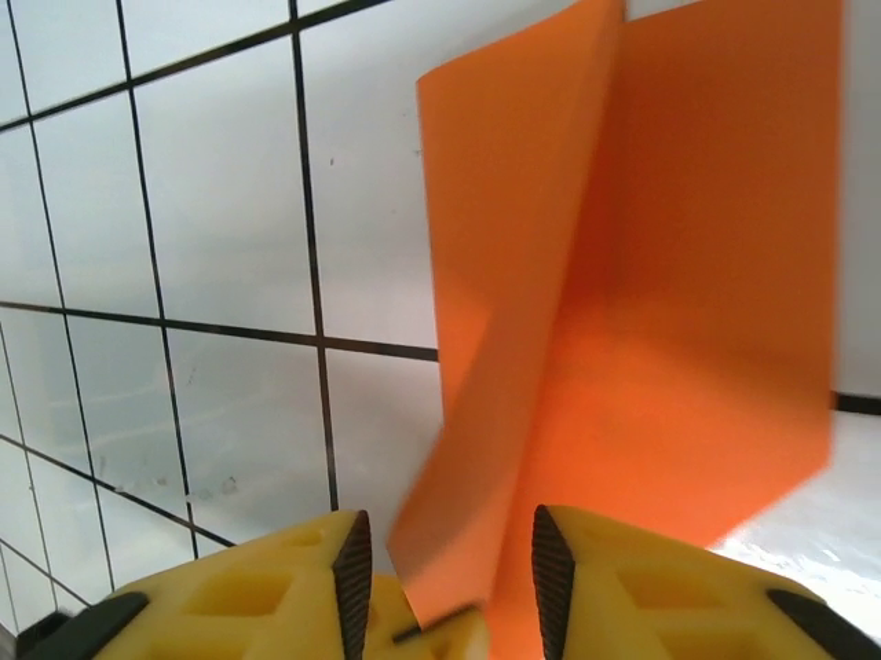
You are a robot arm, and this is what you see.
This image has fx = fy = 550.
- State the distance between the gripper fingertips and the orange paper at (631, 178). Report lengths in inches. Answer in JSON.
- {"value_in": 3.4}
